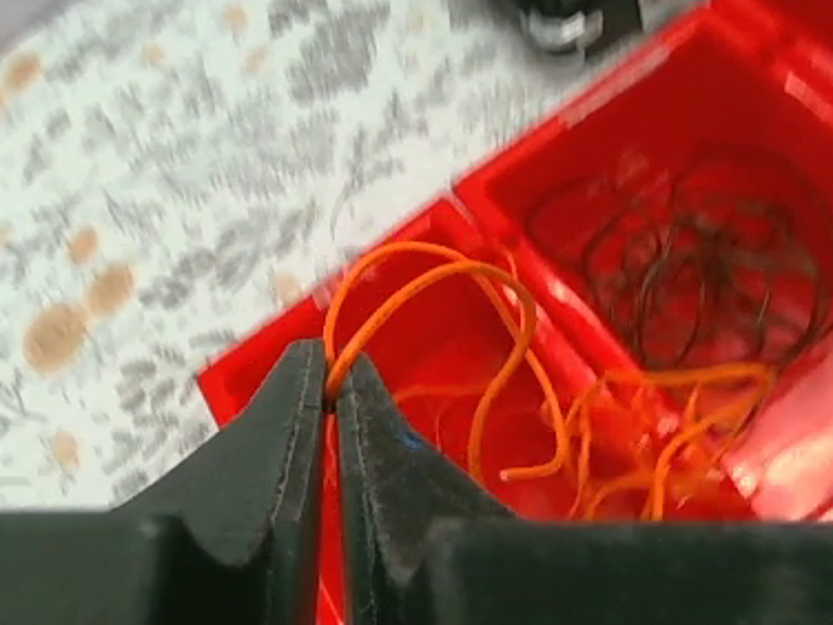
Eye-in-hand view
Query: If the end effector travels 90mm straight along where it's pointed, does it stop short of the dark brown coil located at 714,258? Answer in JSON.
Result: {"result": true}
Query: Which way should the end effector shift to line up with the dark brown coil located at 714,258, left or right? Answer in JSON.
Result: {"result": "right"}
